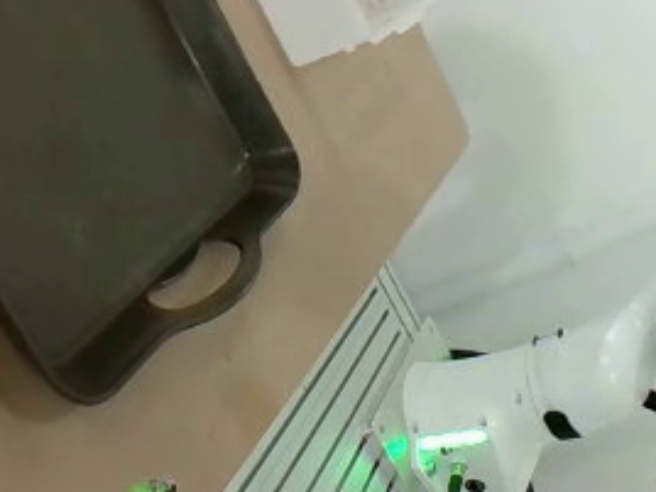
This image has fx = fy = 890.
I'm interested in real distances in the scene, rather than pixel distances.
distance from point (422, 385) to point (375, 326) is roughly eight centimetres
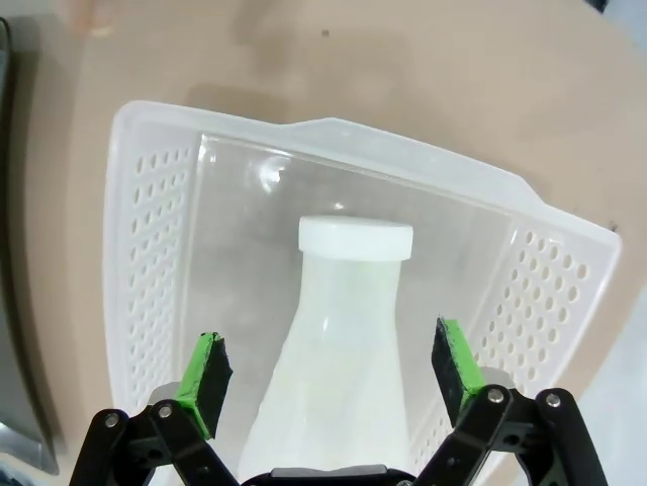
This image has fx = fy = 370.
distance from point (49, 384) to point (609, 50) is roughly forty-nine centimetres
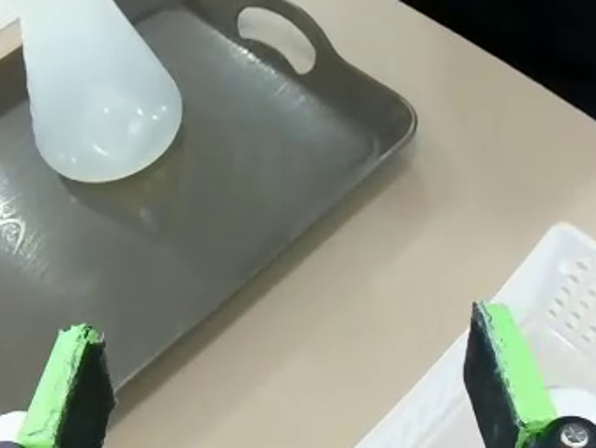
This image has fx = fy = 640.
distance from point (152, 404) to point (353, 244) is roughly fifteen centimetres
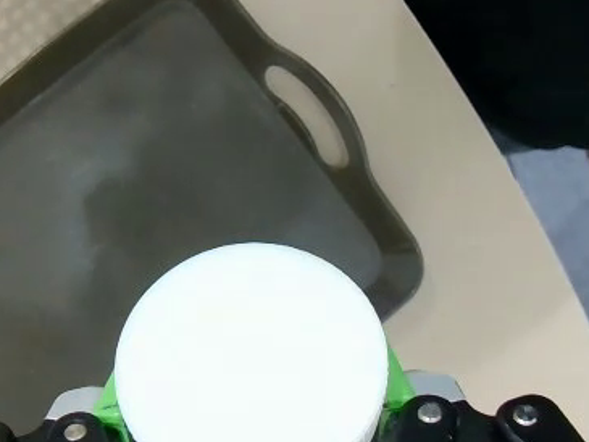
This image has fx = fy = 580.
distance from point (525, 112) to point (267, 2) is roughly twenty-three centimetres
